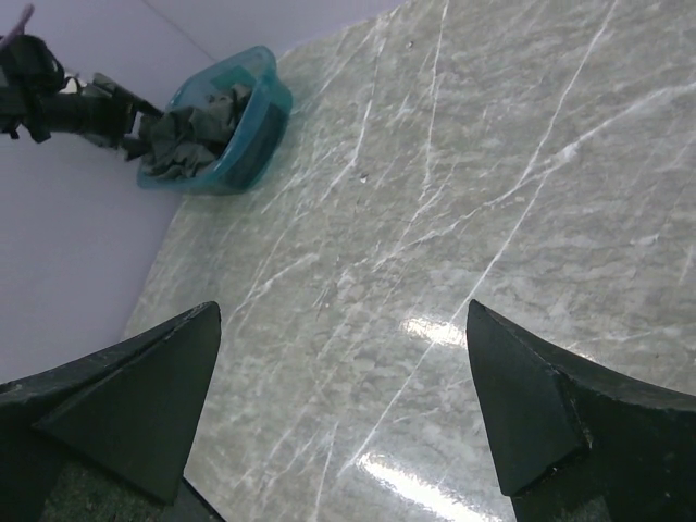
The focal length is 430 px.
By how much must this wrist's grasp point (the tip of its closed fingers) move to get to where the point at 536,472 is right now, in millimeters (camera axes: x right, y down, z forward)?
(43, 27, -60)

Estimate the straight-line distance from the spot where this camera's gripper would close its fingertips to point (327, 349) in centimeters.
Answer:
31.7

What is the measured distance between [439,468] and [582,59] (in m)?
0.379

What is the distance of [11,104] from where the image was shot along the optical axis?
0.524 meters

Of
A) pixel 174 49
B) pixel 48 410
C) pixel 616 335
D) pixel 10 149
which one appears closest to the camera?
pixel 48 410

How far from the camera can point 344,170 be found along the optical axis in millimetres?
553

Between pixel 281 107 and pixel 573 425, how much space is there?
68.3 centimetres

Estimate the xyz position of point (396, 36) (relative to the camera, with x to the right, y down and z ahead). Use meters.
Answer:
(0.055, -0.310, 0.591)

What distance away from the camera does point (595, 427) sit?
67 millimetres

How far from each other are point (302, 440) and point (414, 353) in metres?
0.153

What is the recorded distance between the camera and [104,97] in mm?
643

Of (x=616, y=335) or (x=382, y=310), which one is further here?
(x=382, y=310)

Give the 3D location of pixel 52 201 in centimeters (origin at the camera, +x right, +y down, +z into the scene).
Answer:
(-54.4, -10.3, 75.6)

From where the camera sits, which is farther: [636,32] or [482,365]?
[636,32]

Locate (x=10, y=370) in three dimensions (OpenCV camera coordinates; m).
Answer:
(-0.603, 0.193, 0.735)

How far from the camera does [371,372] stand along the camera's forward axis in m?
0.409

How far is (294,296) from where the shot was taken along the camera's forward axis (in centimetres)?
52.4

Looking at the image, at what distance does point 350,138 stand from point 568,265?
13.33 inches

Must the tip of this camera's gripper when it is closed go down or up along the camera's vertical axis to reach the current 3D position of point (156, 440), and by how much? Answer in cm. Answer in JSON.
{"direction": "down", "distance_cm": 2.5}

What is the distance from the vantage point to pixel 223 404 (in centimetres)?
53.6

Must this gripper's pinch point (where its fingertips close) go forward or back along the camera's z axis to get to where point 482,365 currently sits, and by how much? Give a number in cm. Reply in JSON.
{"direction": "back", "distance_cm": 2.1}

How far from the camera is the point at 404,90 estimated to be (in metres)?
0.536

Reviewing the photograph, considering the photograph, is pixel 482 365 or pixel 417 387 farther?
pixel 417 387

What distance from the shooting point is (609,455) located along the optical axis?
6.3 cm

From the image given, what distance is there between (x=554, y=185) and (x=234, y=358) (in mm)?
425

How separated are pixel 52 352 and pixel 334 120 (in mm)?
663

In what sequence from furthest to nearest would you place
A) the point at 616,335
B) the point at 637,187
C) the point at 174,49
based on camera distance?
1. the point at 174,49
2. the point at 637,187
3. the point at 616,335
